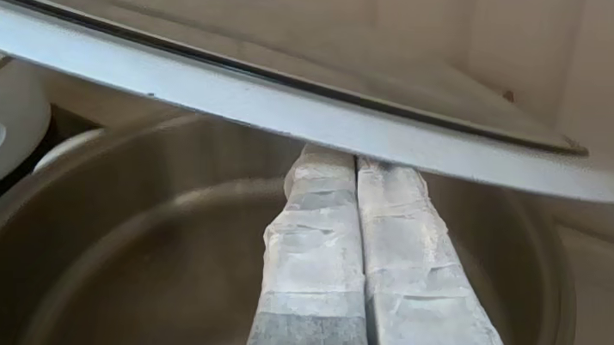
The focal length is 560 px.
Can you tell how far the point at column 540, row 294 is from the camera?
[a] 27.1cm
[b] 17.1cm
a
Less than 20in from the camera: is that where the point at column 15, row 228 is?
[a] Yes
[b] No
a
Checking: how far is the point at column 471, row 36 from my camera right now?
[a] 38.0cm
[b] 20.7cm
a
